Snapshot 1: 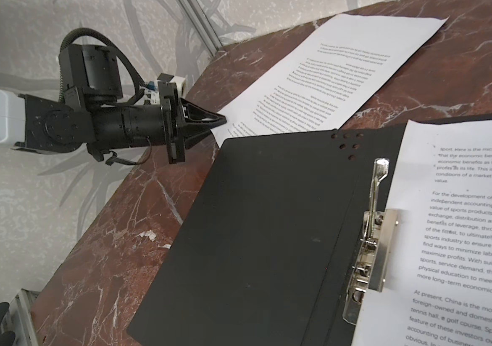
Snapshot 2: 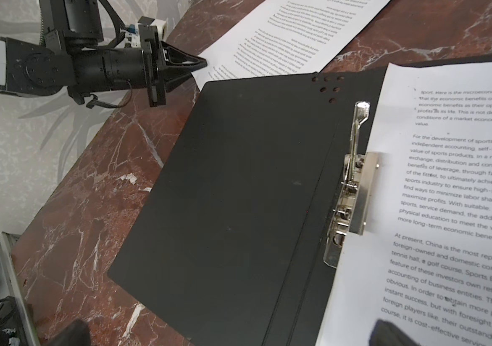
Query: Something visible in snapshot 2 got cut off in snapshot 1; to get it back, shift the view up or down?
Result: Down
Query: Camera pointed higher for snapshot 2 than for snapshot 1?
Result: No
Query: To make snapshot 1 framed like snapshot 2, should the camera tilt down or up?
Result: Down
